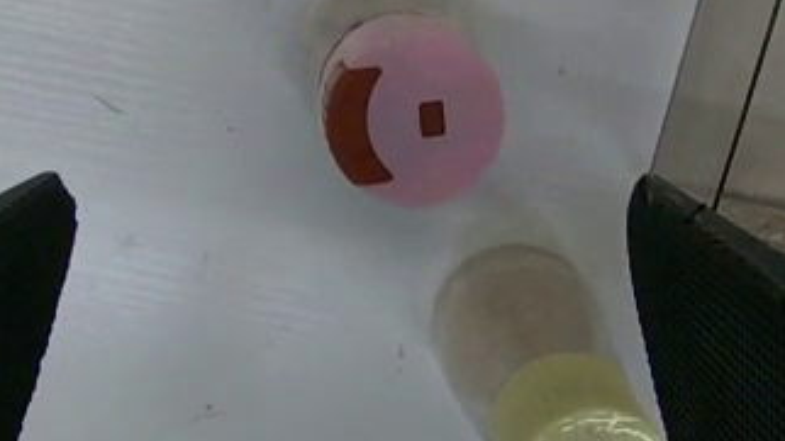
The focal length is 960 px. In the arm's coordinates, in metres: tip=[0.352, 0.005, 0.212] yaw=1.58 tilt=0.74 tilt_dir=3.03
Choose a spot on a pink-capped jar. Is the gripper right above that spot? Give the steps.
Pink-capped jar: at (413, 108)
Going straight down, the gripper lands at: (320, 87)
Gap right in the image: about 0.023 m
Gap up in the image: about -0.005 m
Image right, in the arm's axes = (cos(yaw), sin(yaw)) = (cos(1.58), sin(1.58)) = (-0.009, 1.000)
Image up, in the arm's axes = (-sin(yaw), cos(yaw)) = (-1.000, -0.009)
Move = gap right * image right + gap up * image up = 0.023 * (-0.009, 1.000) + (-0.005) * (-1.000, -0.009) = (0.005, 0.023) m
Target = tip + move = (0.352, 0.005) + (0.005, 0.023) = (0.357, 0.028) m
Length of the move = sqrt(0.005^2 + 0.023^2) = 0.024 m
Lined up (within 0.02 m)? 0.024 >= 0.02, so no
